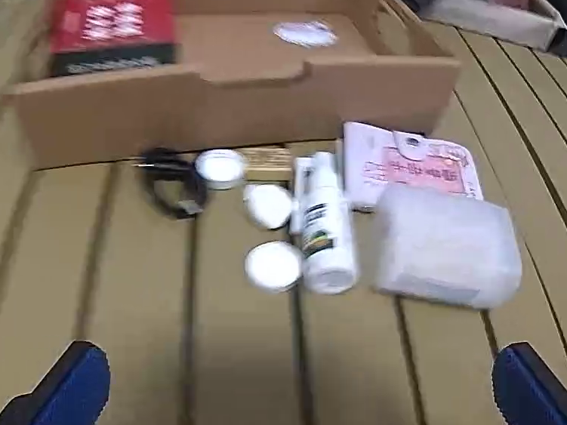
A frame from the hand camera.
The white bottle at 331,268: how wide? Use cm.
2.7
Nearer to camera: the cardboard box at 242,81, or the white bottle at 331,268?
white bottle
